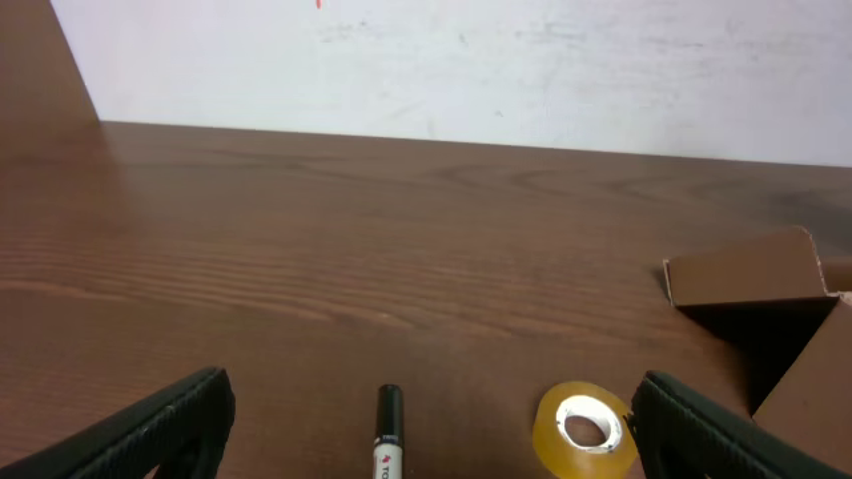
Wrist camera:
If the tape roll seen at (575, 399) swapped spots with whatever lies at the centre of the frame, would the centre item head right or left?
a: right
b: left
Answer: a
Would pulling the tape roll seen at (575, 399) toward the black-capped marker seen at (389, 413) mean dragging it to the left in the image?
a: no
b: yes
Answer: b
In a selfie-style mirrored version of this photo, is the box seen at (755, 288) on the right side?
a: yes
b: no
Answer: b
